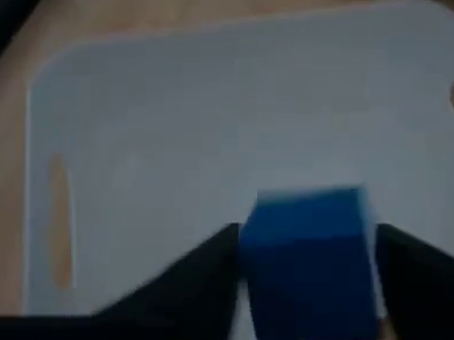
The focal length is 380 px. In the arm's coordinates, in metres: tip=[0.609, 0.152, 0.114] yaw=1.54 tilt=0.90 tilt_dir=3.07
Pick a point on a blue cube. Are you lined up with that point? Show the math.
Blue cube: at (309, 264)
Going straight down, the gripper lands at: (313, 244)
Error right in the picture ≈ -0.004 m
Error up in the picture ≈ -0.012 m
Picture right, in the arm's axes = (cos(yaw), sin(yaw)) = (cos(1.54), sin(1.54)) = (0.031, 1.000)
Picture up, in the arm's axes = (-sin(yaw), cos(yaw)) = (-1.000, 0.031)
Move = error right × picture right + error up × picture up = -0.004 × (0.031, 1.000) + (-0.012) × (-1.000, 0.031) = (0.012, -0.004) m
New position = tip + move = (0.609, 0.152) + (0.012, -0.004) = (0.621, 0.148) m
Distance to move = √(0.012² + (-0.004)²) = 0.013 m
Lined up (within 0.02 m)? 0.013 < 0.02, so yes
